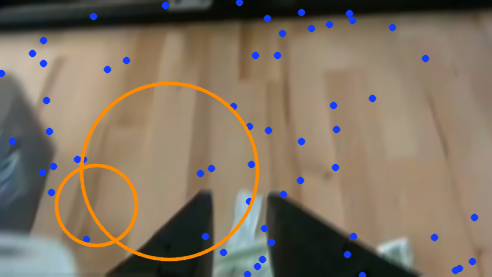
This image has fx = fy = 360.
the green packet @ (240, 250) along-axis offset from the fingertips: 13.7 centimeters.
